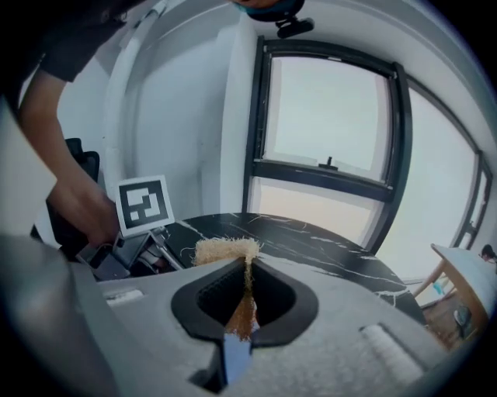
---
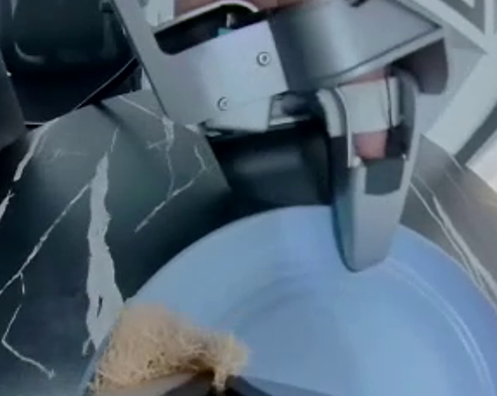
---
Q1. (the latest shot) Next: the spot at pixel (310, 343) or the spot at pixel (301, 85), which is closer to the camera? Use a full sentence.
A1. Out of the spot at pixel (310, 343) and the spot at pixel (301, 85), closest to the camera is the spot at pixel (301, 85).

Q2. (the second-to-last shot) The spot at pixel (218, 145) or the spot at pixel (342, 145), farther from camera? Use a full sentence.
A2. Of the two, the spot at pixel (218, 145) and the spot at pixel (342, 145), the farther is the spot at pixel (342, 145).

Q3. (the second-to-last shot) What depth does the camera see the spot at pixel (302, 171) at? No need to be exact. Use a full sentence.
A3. From the lens, the spot at pixel (302, 171) is about 61 centimetres away.

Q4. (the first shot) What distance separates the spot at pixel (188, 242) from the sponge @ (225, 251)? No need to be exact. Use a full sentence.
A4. A straight line from the spot at pixel (188, 242) to the sponge @ (225, 251) would be 25 centimetres long.

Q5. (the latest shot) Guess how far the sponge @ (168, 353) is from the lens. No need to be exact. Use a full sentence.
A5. The camera is separated from the sponge @ (168, 353) by 10 centimetres.

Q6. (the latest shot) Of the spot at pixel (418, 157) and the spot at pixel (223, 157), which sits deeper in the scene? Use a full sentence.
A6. When the spot at pixel (418, 157) and the spot at pixel (223, 157) are compared by camera distance, the farther is the spot at pixel (418, 157).

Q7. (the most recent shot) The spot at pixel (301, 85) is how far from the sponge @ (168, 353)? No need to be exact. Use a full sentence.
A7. The direct distance between the sponge @ (168, 353) and the spot at pixel (301, 85) works out to 12 centimetres.

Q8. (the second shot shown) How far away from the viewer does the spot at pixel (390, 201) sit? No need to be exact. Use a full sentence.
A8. Along the camera's viewing axis, the spot at pixel (390, 201) is 12 centimetres out.

